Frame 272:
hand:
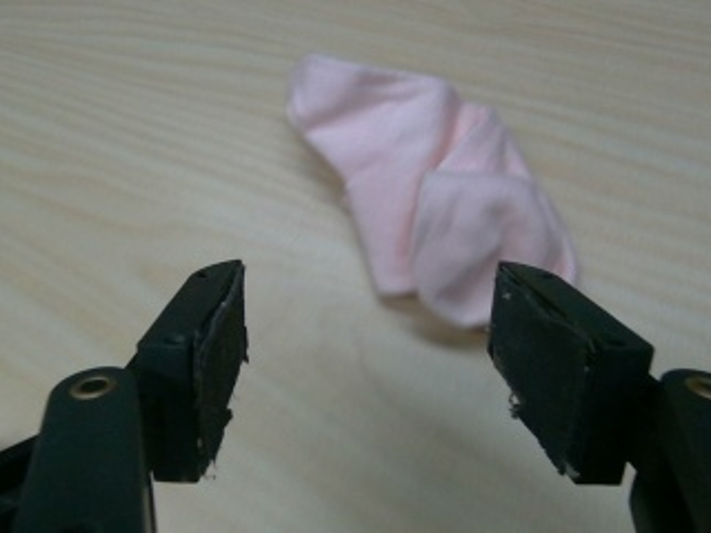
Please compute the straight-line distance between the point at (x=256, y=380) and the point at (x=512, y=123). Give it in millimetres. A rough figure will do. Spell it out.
One hundred forty-two millimetres.
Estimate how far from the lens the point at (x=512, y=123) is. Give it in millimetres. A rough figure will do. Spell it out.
One hundred ninety-nine millimetres.
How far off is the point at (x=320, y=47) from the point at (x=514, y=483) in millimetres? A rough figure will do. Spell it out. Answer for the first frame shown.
Two hundred three millimetres.
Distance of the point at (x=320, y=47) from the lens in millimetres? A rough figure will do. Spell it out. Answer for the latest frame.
Two hundred thirty-five millimetres.
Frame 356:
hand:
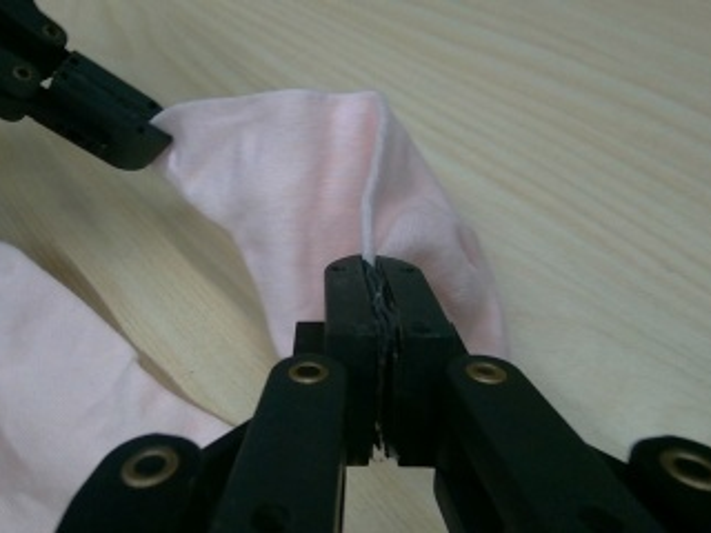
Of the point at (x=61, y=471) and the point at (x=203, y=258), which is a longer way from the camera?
The point at (x=203, y=258).
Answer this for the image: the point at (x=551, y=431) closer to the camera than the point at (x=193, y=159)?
Yes.
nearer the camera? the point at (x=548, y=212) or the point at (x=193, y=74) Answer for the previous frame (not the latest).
The point at (x=548, y=212).
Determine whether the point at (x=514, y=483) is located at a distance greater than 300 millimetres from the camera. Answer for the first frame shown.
No.
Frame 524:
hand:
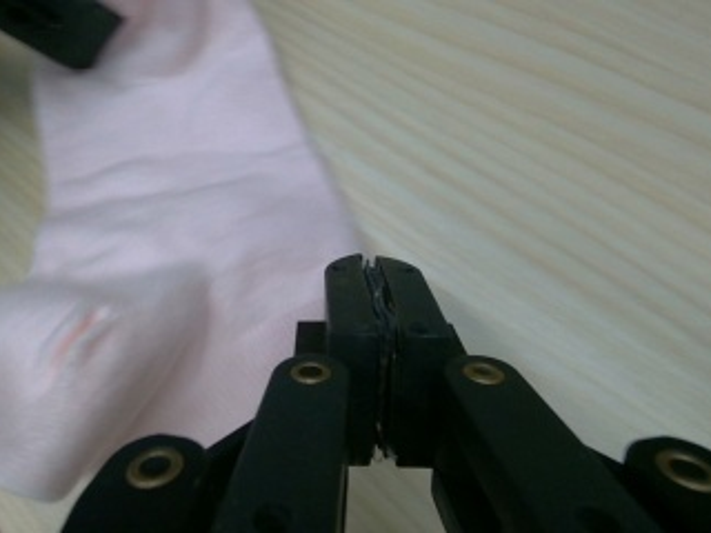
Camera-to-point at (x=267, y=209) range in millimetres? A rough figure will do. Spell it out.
One hundred thirty-four millimetres.
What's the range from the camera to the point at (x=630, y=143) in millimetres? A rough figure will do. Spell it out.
One hundred forty-eight millimetres.
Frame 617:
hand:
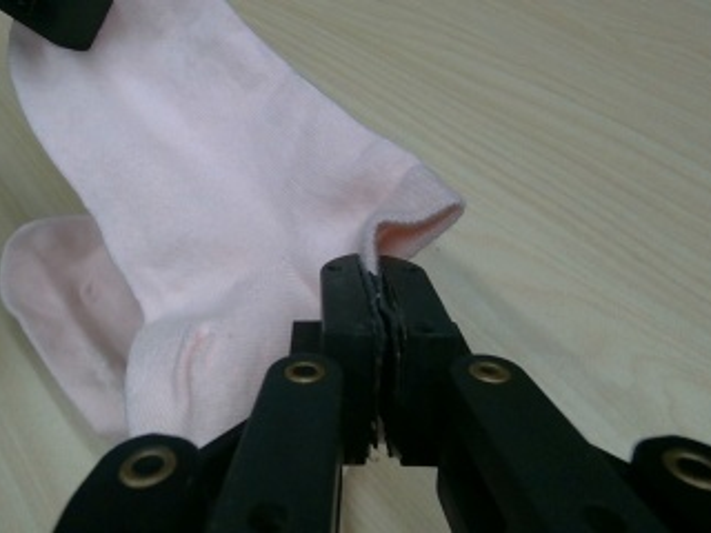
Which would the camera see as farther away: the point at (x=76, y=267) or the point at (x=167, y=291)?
The point at (x=76, y=267).
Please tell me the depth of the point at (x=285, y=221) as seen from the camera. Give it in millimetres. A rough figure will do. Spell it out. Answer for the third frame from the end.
One hundred twenty-four millimetres.
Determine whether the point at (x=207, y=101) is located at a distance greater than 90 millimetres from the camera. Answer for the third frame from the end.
Yes.
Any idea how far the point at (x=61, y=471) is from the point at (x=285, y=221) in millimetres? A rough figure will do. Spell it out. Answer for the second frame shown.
One hundred twelve millimetres.
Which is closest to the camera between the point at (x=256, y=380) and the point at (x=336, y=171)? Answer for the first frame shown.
The point at (x=256, y=380).
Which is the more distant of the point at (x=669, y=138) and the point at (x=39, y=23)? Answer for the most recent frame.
The point at (x=669, y=138).
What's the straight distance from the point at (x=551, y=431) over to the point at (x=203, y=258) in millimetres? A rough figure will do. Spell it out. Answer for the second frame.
One hundred fifty millimetres.
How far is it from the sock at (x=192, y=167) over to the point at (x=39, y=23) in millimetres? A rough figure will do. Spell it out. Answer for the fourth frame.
Seventy-nine millimetres.
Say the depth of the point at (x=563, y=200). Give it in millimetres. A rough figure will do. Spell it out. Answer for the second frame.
One hundred eighty-two millimetres.
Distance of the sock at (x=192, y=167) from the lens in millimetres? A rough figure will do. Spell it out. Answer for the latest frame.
One hundred twenty-nine millimetres.
